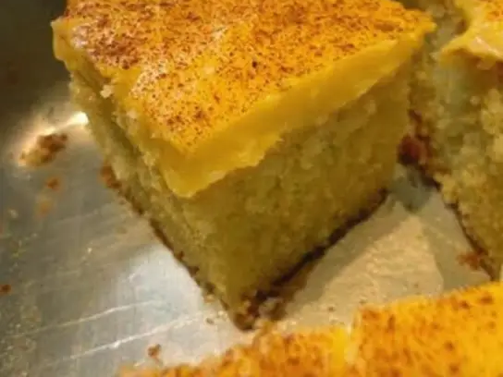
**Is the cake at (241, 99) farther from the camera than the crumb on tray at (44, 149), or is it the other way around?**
The crumb on tray.

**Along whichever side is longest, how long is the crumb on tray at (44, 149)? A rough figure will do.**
1 cm.

